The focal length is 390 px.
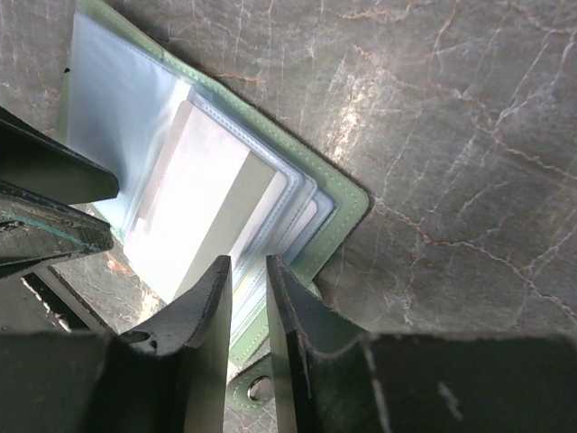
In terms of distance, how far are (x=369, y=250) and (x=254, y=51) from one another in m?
0.08

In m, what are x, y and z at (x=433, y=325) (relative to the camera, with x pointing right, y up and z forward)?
(0.049, -0.037, 0.136)

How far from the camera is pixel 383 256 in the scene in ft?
0.46

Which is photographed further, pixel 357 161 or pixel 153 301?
pixel 153 301

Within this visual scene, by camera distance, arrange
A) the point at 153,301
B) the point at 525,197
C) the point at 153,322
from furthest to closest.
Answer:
the point at 153,301
the point at 525,197
the point at 153,322

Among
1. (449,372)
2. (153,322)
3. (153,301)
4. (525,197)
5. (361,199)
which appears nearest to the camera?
(449,372)

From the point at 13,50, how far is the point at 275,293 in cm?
23.1

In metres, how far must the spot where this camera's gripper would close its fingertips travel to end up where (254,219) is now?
0.02

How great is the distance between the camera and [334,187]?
5.51 inches

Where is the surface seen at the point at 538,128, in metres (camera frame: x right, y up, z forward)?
(0.067, 0.024, 0.111)

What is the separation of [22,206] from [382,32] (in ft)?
0.46

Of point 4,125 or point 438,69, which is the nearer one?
point 438,69

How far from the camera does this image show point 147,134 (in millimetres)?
169

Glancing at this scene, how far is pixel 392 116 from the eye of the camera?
128 millimetres

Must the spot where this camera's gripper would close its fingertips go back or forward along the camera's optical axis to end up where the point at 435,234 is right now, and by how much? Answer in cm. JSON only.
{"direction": "back", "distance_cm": 1.9}

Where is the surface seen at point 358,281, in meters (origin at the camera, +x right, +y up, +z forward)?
(0.025, -0.024, 0.146)

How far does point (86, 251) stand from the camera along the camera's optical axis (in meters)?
0.16

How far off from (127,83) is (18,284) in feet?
0.67

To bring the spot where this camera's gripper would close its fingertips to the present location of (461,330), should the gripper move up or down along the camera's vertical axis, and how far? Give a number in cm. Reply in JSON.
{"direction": "down", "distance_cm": 2.0}

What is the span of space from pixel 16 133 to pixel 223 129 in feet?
0.30

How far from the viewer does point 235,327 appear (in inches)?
6.89

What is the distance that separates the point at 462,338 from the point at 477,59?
10.3cm

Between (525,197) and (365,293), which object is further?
(365,293)

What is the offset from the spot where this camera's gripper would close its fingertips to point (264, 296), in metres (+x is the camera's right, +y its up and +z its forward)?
(0.005, -0.016, 0.014)

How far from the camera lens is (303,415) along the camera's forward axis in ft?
0.20

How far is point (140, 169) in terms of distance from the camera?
0.575 feet

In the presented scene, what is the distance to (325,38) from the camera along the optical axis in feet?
0.43
